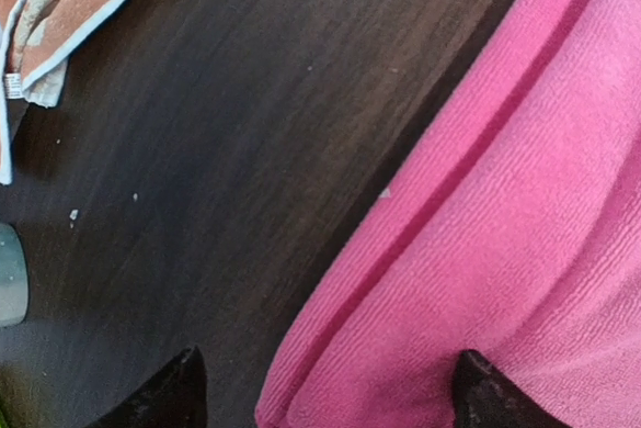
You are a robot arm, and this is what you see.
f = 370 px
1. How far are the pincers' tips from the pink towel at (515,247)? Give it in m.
about 0.060 m
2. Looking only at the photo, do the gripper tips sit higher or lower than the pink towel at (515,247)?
lower
